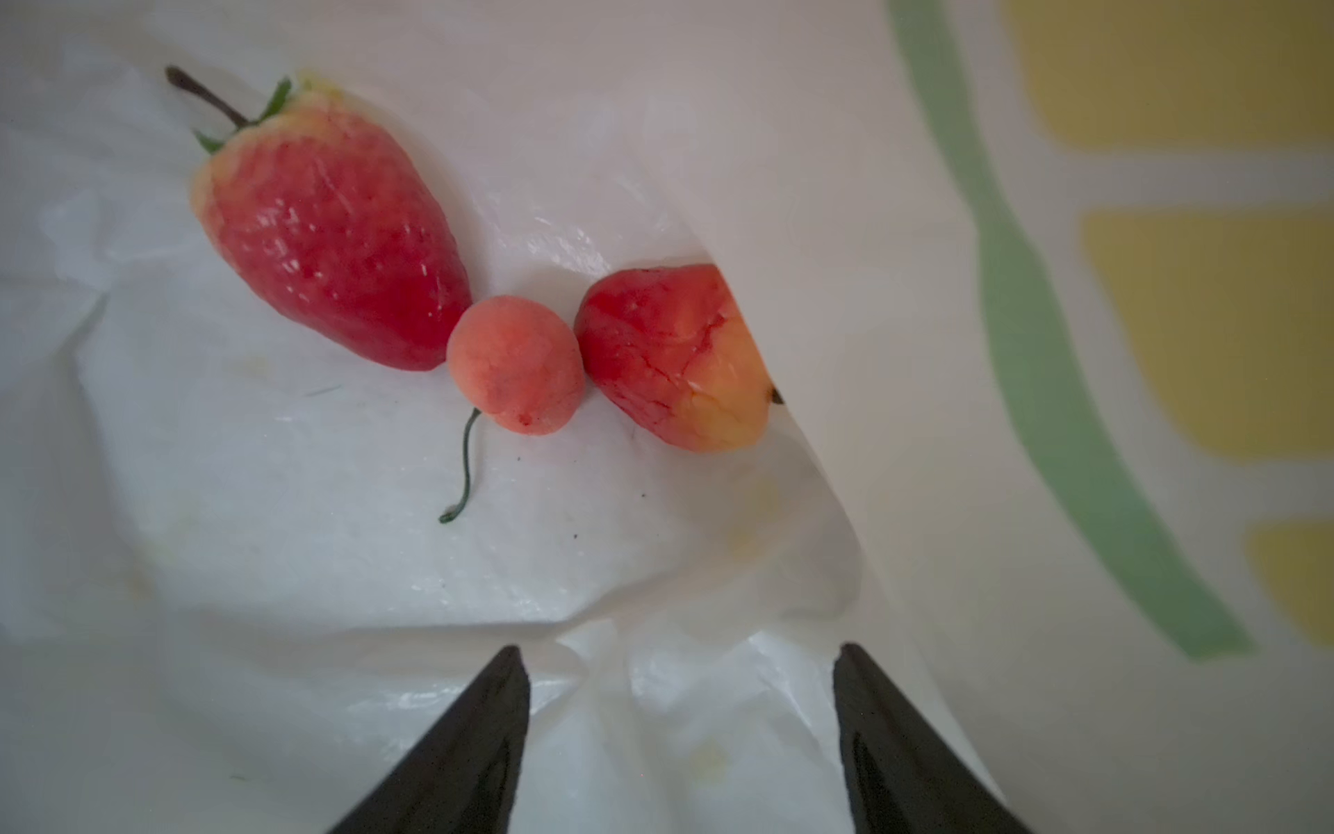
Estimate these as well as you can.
> How wide does the red-orange fruit at [671, 353] measure?
5.0 centimeters
> Measure the small pink round fruit at [516, 365] to the strawberry at [332, 231], straight line.
6.1 centimeters
> Estimate depth: the plastic bag.
14.2 centimeters
